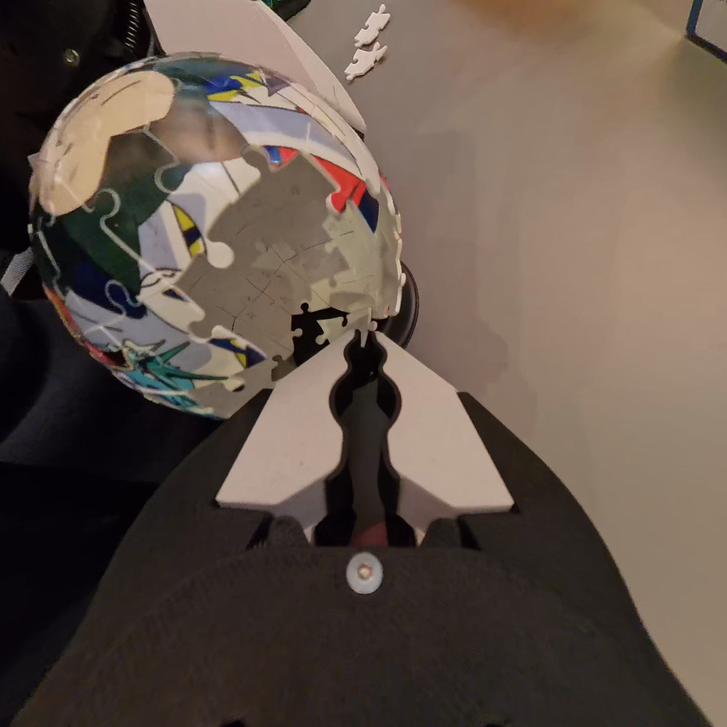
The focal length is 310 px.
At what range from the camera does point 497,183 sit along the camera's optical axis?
0.165 m

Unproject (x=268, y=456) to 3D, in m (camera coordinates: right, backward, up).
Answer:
(-0.023, -0.074, -0.023)

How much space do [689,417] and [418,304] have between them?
0.114 meters

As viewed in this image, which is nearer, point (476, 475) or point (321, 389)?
point (476, 475)

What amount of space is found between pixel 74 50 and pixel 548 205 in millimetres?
208

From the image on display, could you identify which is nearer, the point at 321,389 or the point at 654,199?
the point at 321,389

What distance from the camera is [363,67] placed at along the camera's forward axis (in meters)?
0.260

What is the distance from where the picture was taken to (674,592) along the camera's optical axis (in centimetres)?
9.2

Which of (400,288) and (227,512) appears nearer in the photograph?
(227,512)

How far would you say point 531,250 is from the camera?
145 mm

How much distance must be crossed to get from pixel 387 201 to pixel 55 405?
19.0cm

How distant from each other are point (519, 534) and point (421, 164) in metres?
0.213

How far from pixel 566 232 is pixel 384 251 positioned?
0.313 ft

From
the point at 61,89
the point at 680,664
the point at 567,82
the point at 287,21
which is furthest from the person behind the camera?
the point at 287,21

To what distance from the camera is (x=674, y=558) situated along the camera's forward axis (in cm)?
9.4

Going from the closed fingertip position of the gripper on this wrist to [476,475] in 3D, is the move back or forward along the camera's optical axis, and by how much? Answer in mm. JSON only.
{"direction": "back", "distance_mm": 83}

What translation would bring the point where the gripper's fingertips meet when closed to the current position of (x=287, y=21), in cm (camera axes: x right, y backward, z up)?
(-10.0, -24.8, 43.4)

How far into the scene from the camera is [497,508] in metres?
0.064

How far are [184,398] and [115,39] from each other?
0.145 meters

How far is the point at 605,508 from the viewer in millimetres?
105

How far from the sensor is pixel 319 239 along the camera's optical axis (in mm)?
84

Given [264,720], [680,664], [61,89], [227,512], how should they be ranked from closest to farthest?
[264,720]
[227,512]
[680,664]
[61,89]

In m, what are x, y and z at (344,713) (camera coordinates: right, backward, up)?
(-0.002, -0.037, -0.042)

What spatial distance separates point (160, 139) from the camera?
2.67 inches

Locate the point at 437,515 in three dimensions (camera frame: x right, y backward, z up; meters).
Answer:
(0.016, -0.065, -0.032)

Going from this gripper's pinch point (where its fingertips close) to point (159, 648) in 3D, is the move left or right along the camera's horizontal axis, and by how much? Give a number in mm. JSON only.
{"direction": "left", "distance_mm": 28}

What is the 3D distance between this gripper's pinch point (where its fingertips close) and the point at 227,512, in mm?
105
